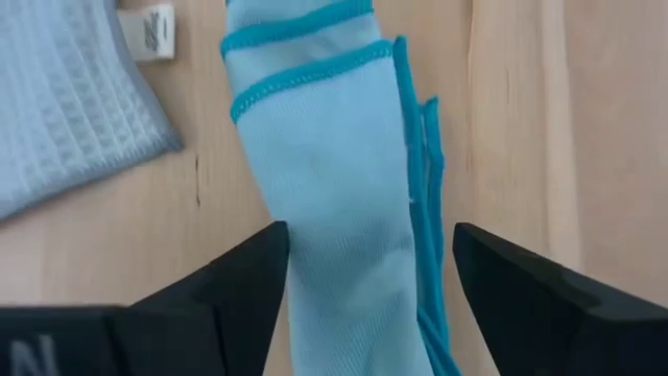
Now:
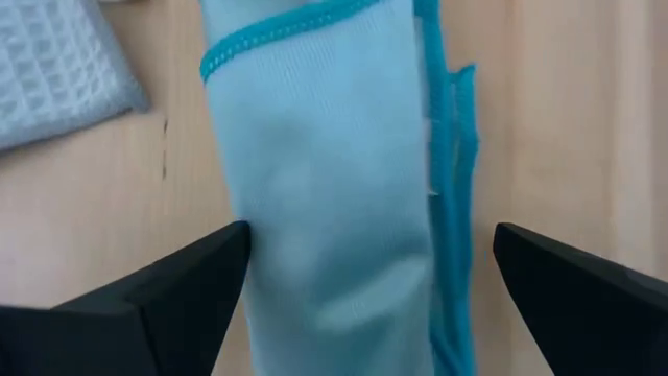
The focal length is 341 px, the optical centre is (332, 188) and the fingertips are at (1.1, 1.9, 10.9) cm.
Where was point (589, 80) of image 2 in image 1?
[526, 112]
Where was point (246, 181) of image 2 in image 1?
[277, 194]
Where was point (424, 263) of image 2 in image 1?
[408, 258]
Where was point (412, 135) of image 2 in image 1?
[397, 157]
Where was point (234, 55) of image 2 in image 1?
[261, 97]
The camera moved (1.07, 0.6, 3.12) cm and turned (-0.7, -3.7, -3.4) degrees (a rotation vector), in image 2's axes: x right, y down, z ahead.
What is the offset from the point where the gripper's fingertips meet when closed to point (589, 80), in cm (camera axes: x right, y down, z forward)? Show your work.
Match in image 1: (526, 112)
Lens distortion: small
With the camera's turn undone = (526, 112) rotated by (0.7, 3.7, 3.4) degrees = (561, 117)
Shift in y = 117 - 80 = 37 px
Pixels from centre = 117 - 188 = -71 px
Depth = (focal length · move down - pixels from centre · move ahead) / shift = (341 · 0.6 - (-71) · 3.12) / 37 = (204.6 - (-221.52)) / 37 = 426.12 / 37 = 11.5 cm
Right of the camera = (x - centre x) · depth / focal length = (589 - 332) · 11.5 / 341 = 8.7 cm
Down from the camera = (y - centre y) · depth / focal length = (80 - 188) · 11.5 / 341 = -3.6 cm
Offset = (right, down, depth) - fingertips = (8.7, -3.6, 11.5) - (1.1, 1.9, 10.9) = (7.6, -5.5, 0.6) cm
Would the fingertips close on that exact spot? no
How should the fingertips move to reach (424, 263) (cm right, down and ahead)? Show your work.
Match in image 1: (408, 258)
Lens distortion: small
With the camera's turn undone = (408, 258) rotated by (0.7, 3.7, 3.4) degrees = (427, 260)
Shift in x = 427 - 424 = 3 px, too small to triangulate
Depth ≈ 10.0 cm
Right of the camera = (x - centre x) · depth / focal length = (424 - 332) · 10.0 / 341 = 2.7 cm
Down from the camera = (y - centre y) · depth / focal length = (263 - 188) · 10.0 / 341 = 2.2 cm
Offset = (right, down, depth) - fingertips = (2.7, 2.2, 10.0) - (1.1, 1.9, 10.9) = (1.6, 0.3, -0.9) cm
Would the fingertips close on that exact spot? yes
